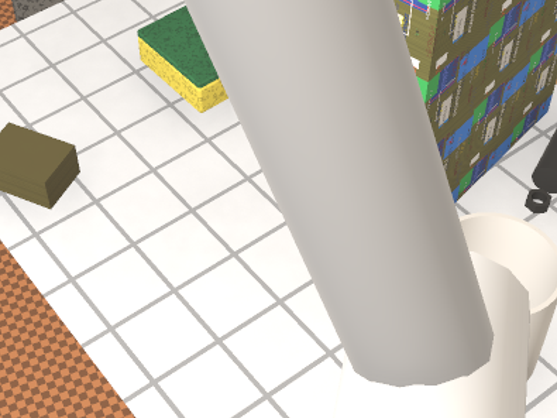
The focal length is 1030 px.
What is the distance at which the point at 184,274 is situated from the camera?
2.378 ft

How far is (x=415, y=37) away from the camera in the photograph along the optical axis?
1.958 ft

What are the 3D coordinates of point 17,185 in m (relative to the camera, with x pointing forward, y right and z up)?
(0.759, -0.196, 0.017)

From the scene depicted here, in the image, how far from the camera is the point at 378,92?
31.7cm

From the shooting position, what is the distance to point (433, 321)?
0.389 m

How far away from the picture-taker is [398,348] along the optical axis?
0.397 metres

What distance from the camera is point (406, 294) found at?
0.375m

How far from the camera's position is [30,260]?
0.732 meters

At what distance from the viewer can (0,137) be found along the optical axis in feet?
2.529

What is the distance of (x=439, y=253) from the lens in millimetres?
373
